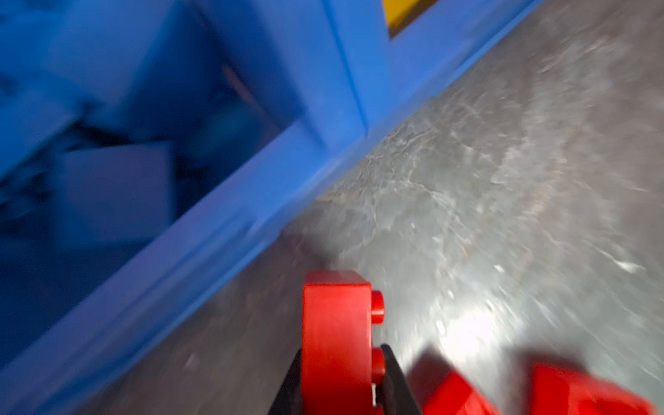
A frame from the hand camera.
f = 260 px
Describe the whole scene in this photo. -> A dark gripper holds a red toy brick with round studs above a shiny grey surface, with more red pieces at the bottom right. At the left is a blue plastic bin with blue blocks inside, and a bit of yellow shows at the top. Parts of the picture are blurry.
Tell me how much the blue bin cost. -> The photo can't show its price.
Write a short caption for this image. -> A gripper holds a red toy brick beside a blue bin of blocks.
The red brick at (336, 324) closer than the floor at (540, 160)? (Y/N) -> Y
